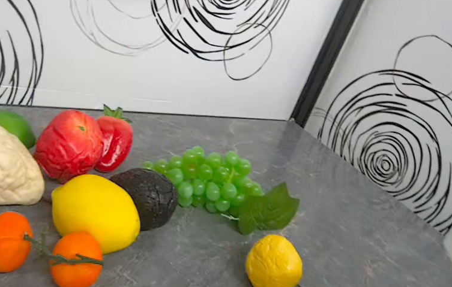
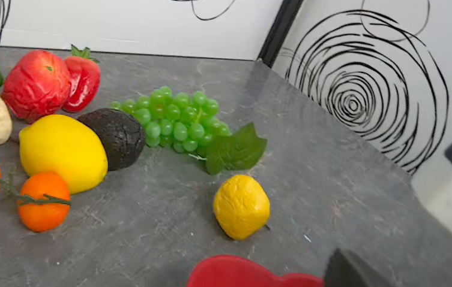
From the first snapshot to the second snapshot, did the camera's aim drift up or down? Down.
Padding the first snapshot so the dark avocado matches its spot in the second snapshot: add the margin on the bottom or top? Bottom.
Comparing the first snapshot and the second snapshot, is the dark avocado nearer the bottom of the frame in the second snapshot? No.
